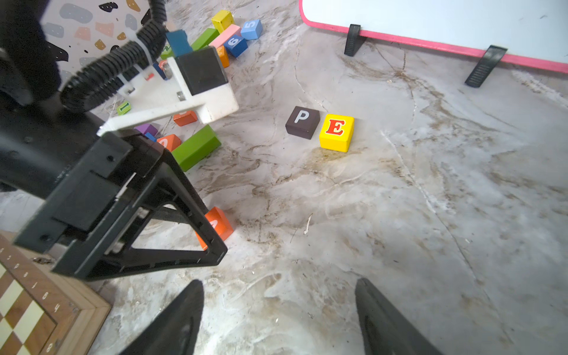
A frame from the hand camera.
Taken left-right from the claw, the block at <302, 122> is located 2.3 centimetres to the right.
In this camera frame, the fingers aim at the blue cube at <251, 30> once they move up.
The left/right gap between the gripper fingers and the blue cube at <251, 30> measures 5.2 centimetres to the left.
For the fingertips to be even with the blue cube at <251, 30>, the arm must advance 34.4 centimetres.
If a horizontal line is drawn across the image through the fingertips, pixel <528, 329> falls below it.
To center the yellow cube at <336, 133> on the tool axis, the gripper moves 5.4 centimetres to the right and 3.5 centimetres up.
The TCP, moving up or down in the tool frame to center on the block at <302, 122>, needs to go 3.9 centimetres up.
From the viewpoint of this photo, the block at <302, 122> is 22.2 centimetres away.
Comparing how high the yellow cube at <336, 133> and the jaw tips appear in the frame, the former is higher.
